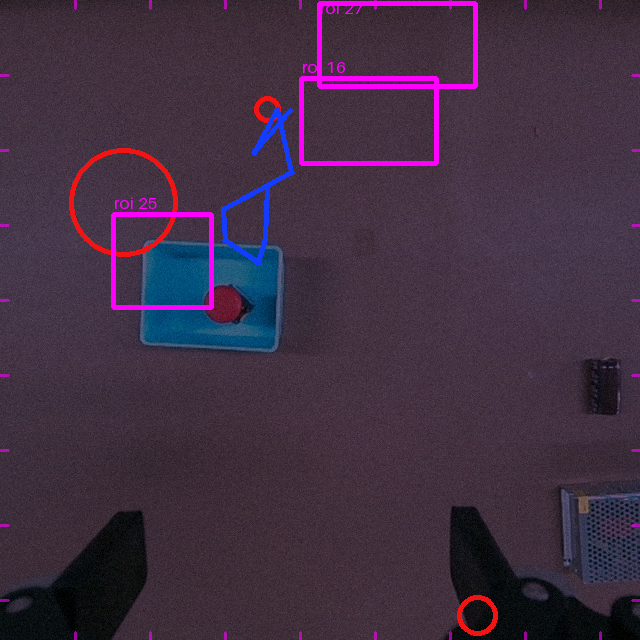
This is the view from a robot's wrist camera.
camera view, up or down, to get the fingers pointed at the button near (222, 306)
Up.

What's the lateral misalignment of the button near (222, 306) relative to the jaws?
Left: 10.1 cm.

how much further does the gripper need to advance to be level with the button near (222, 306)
35.5 cm.

